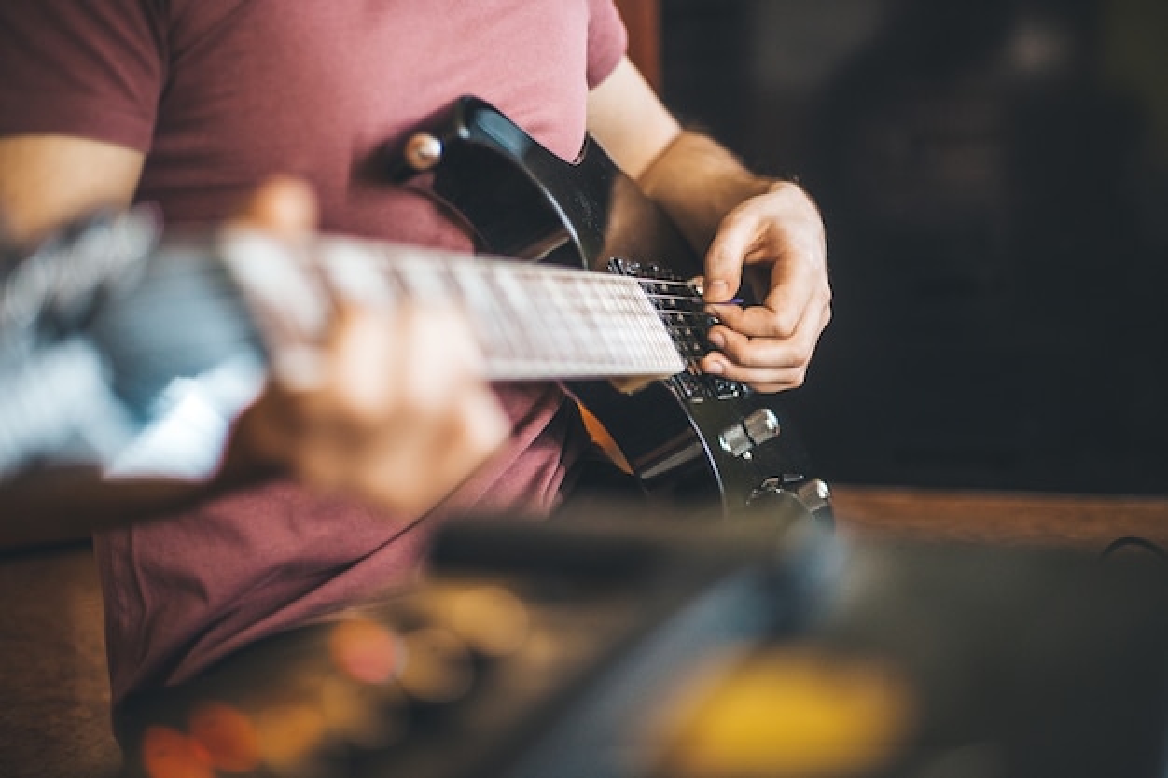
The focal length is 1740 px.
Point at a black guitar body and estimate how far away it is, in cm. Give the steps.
Location: (637, 243)
Endpoints: (458, 101), (823, 519)
Apparent size = √((823 − 458)² + (519 − 101)²) = 555 px
Actual size ≈ 31.8 cm
Depth = focal length × actual size / apparent size = 1740 × 31.8 / 555 = 99.7 cm
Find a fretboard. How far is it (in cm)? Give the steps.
Location: (480, 291)
Endpoints: (226, 262), (674, 340)
Apparent size = √((674 − 226)² + (340 − 262)²) = 455 px
Actual size ≈ 20.1 cm
Depth = focal length × actual size / apparent size = 1740 × 20.1 / 455 = 76.9 cm
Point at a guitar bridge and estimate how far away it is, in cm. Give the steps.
Location: (681, 327)
Endpoints: (646, 263), (721, 398)
Apparent size = √((721 − 646)² + (398 − 263)²) = 154 px
Actual size ≈ 9.1 cm
Depth = focal length × actual size / apparent size = 1740 × 9.1 / 154 = 102.8 cm
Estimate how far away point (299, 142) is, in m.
0.88
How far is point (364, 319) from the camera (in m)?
0.68
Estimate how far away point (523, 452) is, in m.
0.97
